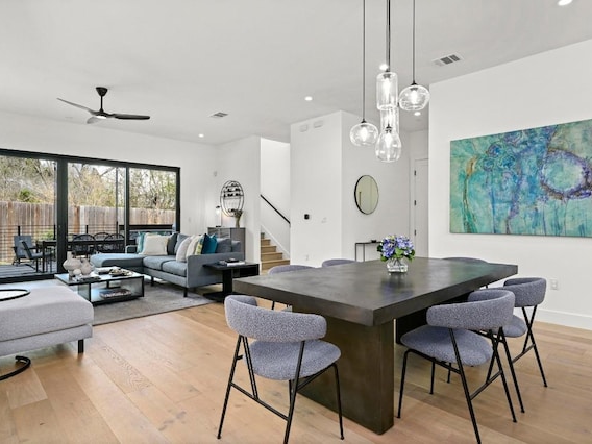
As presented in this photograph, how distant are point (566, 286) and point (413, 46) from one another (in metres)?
3.06

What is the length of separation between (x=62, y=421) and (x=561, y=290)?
4631mm

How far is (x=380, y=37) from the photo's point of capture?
144 inches

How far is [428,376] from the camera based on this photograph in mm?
2662

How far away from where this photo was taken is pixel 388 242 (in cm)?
271

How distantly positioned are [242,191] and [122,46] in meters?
4.78

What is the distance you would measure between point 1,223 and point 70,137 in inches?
78.7

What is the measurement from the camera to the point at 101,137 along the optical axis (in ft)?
24.7

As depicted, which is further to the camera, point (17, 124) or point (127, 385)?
point (17, 124)

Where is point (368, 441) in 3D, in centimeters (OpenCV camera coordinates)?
(38, 115, 189)

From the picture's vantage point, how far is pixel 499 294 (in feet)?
6.89

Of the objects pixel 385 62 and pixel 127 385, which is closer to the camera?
pixel 127 385

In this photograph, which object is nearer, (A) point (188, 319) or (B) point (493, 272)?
(B) point (493, 272)

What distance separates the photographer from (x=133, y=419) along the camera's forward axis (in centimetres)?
211

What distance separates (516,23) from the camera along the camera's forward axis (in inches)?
133

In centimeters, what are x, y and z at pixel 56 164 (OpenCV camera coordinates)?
(-465, -113, 706)

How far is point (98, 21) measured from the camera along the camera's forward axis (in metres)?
3.39

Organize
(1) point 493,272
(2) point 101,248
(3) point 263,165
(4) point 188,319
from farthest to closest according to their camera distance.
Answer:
(3) point 263,165 → (2) point 101,248 → (4) point 188,319 → (1) point 493,272

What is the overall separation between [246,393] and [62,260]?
22.2 ft

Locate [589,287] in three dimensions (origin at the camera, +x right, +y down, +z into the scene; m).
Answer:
(3.05, 0.68, 3.73)

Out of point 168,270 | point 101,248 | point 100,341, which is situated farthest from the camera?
point 101,248

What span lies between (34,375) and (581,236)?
5.10 m

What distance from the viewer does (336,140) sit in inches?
248
